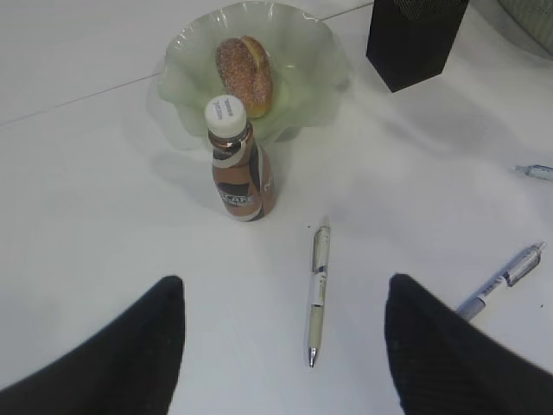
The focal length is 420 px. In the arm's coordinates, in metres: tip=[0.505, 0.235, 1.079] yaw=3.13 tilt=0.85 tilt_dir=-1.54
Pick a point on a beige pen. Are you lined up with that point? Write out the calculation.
Beige pen: pixel (318, 294)
Going straight down, the gripper lands at: (296, 382)
Error right in the picture: about 0.023 m
Error up in the picture: about 0.076 m
Picture right, in the arm's axes = (cos(yaw), sin(yaw)) = (cos(3.13), sin(3.13)) = (-1.000, 0.012)
Picture up, in the arm's axes = (-sin(yaw), cos(yaw)) = (-0.012, -1.000)
Move = error right * picture right + error up * picture up = 0.023 * (-1.000, 0.012) + 0.076 * (-0.012, -1.000) = (-0.024, -0.076) m
New position = tip + move = (0.505, 0.235) + (-0.024, -0.076) = (0.481, 0.159) m
Distance to move = sqrt((-0.024)^2 + (-0.076)^2) = 0.080 m
Lined up (within 0.02 m)? 0.080 >= 0.02, so no
